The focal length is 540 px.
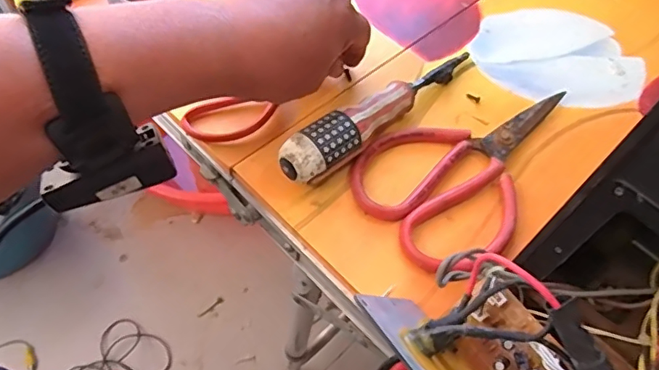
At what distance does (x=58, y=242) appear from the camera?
2.984 feet

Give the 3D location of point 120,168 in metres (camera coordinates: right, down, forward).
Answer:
(-0.117, -0.009, 0.303)

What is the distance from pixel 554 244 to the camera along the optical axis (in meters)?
0.265

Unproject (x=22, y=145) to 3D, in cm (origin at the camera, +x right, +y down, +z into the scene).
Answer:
(-13.8, -1.8, 24.1)

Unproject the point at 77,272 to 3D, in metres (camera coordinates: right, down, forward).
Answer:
(-0.415, 0.144, 0.887)

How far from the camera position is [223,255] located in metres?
0.922

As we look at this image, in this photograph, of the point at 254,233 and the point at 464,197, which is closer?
the point at 464,197

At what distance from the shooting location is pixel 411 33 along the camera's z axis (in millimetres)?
450

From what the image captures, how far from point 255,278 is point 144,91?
0.668 meters

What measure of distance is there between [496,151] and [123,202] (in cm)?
75.4

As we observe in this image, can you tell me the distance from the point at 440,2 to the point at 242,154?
234mm

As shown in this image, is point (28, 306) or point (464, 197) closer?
point (464, 197)

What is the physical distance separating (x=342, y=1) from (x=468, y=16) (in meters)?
0.184

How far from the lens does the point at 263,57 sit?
0.296 meters

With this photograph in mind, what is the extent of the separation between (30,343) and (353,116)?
71.9 centimetres

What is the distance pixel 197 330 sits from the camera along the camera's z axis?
85.4 centimetres

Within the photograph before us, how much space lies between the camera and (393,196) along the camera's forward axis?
0.363 meters

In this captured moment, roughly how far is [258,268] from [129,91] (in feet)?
2.220

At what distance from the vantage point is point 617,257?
0.306 m

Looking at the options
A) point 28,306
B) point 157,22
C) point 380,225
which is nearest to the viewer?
point 157,22

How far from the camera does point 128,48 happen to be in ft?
0.840

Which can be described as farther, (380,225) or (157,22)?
(380,225)

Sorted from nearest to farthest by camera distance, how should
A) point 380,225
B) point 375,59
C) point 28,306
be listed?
1. point 380,225
2. point 375,59
3. point 28,306
